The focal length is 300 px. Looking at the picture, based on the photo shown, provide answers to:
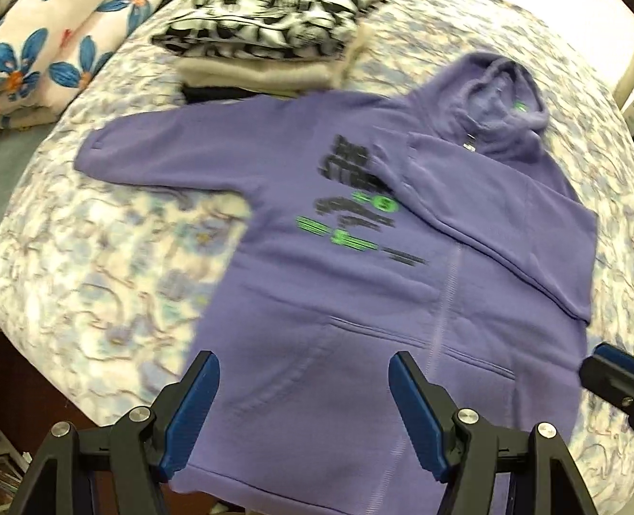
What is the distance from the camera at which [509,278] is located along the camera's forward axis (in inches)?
12.08

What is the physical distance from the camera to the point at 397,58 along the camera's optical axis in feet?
1.445

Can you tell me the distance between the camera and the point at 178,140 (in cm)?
37.6

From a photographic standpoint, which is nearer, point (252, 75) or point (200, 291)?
point (200, 291)

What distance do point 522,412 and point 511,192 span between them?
0.945 ft

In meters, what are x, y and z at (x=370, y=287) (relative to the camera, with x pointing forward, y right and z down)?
(0.304, 0.056, 0.031)

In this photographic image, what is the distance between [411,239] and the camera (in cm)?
32.5

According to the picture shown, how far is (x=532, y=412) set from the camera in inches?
9.69

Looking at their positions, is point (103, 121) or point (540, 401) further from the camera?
point (103, 121)

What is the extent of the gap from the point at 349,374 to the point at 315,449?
0.080 meters

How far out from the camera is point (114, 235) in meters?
0.339

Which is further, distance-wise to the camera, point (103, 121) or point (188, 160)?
point (103, 121)

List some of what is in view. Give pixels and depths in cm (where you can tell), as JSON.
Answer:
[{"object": "purple zip hoodie", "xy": [350, 282], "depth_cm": 30.6}, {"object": "blue-and-white patterned cover", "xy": [100, 263], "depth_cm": 32.2}, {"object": "rolled flower-print blanket", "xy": [47, 37]}]

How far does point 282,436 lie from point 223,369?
8.8 centimetres

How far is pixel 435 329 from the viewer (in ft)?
0.946

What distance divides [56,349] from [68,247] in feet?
0.504

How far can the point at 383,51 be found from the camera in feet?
1.469

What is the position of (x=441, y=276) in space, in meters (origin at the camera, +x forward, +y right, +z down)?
(0.309, 0.139, 0.020)
